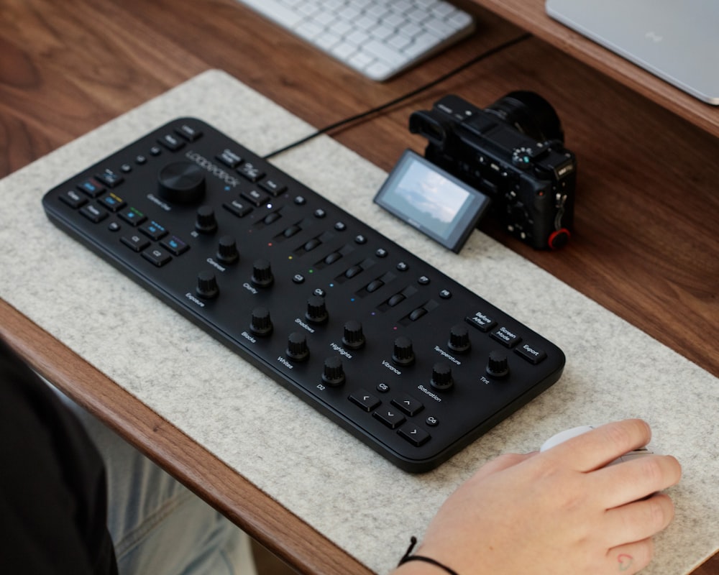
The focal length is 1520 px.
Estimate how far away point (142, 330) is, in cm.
94.3
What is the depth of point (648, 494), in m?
0.836
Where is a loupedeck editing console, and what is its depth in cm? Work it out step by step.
Position in the image: (308, 294)
Endpoints: (89, 168), (513, 409)
Apparent span = sqrt((513 - 89)**2 + (409 - 168)**2) = 488 px
Real span ~ 30.3 cm
Distance = focal length * real span / apparent span = 1520 * 30.3 / 488 = 94.4 cm
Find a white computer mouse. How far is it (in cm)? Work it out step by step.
Position in the image: (584, 430)
Endpoints: (552, 435), (650, 454)
Apparent span = sqrt((650 - 552)**2 + (454 - 435)**2) = 100 px
Real span ~ 5.6 cm
Distance = focal length * real span / apparent span = 1520 * 5.6 / 100 = 85.1 cm
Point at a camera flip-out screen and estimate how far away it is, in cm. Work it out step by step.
Position in the image: (432, 200)
Endpoints: (389, 175), (475, 226)
Apparent span = sqrt((475 - 389)**2 + (226 - 175)**2) = 100 px
Real span ~ 6.6 cm
Distance = focal length * real span / apparent span = 1520 * 6.6 / 100 = 100.3 cm
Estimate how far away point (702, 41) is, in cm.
99.2
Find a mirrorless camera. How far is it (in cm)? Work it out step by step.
Position in the image: (507, 160)
Endpoints: (439, 100), (571, 219)
Apparent span = sqrt((571 - 439)**2 + (219 - 100)**2) = 178 px
Real span ~ 11.7 cm
Distance = focal length * real span / apparent span = 1520 * 11.7 / 178 = 99.9 cm
